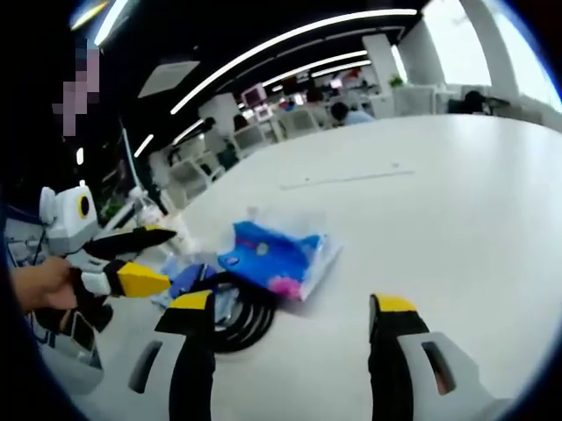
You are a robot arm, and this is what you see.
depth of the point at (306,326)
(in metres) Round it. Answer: About 0.15 metres
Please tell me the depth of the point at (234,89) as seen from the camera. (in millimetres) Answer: About 4573 millimetres
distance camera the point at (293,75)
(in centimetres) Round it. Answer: About 261 centimetres
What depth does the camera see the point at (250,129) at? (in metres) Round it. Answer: About 2.60 metres
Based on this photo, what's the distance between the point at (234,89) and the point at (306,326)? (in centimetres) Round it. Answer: About 611 centimetres
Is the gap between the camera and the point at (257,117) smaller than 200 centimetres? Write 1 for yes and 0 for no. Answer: 0
